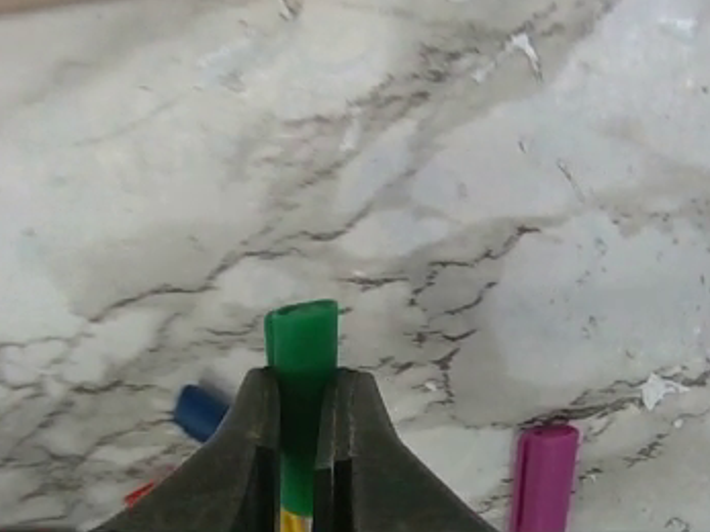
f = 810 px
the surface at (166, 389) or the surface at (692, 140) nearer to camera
The surface at (692, 140).
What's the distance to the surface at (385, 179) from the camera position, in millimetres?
~204 millimetres.
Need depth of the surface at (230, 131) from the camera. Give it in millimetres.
~209 millimetres.
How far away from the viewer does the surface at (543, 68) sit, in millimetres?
~193 millimetres.
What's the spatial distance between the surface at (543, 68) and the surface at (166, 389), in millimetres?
~131 millimetres.
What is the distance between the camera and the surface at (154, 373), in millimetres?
~224 millimetres.
